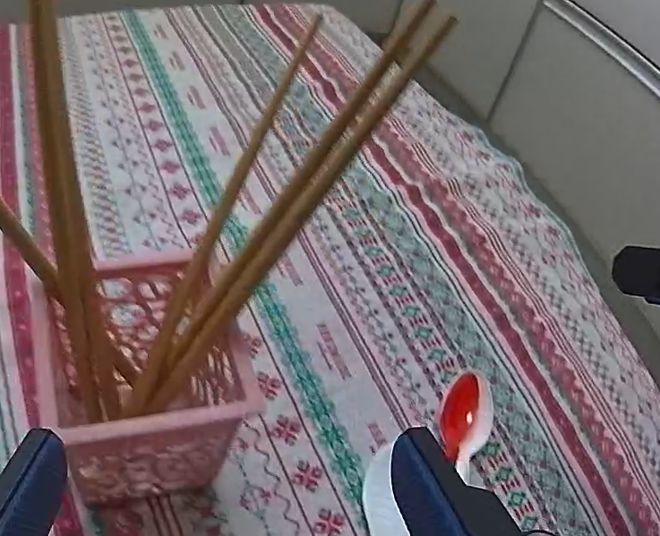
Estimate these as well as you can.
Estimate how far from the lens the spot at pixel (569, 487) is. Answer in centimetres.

32.1 centimeters

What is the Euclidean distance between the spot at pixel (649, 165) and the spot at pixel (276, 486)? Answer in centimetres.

81.0 centimeters

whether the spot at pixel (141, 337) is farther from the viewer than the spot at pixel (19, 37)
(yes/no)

no

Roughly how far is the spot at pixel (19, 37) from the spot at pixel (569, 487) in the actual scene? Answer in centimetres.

66.0 centimeters

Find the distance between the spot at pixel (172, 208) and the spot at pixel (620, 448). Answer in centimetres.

37.7 centimeters

